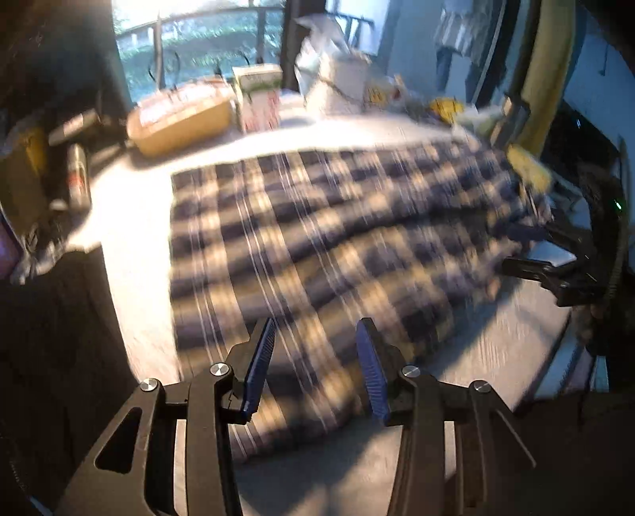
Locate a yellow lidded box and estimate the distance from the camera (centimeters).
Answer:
(182,119), 24.7 centimeters

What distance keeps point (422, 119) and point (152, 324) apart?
590 millimetres

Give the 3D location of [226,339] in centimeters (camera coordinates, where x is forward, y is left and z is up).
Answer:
(14.5, 5.7, -4.9)

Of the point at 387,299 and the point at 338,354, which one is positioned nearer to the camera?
the point at 338,354

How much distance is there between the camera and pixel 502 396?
13.9cm

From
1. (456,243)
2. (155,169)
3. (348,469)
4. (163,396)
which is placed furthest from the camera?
(155,169)

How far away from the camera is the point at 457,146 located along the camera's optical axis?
293 mm

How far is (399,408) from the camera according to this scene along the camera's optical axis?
0.063 m

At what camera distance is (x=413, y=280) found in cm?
17.8

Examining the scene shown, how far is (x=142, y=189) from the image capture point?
0.237 m

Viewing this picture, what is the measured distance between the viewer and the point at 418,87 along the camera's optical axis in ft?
5.256

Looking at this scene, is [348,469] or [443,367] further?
[443,367]

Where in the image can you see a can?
(77,174)

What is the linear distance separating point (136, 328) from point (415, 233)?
0.249m

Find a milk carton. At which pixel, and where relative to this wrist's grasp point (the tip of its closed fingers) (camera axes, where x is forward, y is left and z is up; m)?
(257, 95), offset (0.159, 0.084, 0.279)

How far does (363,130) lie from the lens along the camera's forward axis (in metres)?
0.378

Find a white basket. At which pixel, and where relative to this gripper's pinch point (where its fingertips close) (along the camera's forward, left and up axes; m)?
(341, 79), offset (0.207, -0.047, 0.355)

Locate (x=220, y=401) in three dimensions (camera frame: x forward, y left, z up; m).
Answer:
(0.064, 0.030, -0.044)

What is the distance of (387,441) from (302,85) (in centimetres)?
53.2

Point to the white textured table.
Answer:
(131, 254)

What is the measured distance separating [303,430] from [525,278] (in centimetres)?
22.2

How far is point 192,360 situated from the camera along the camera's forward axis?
0.133m
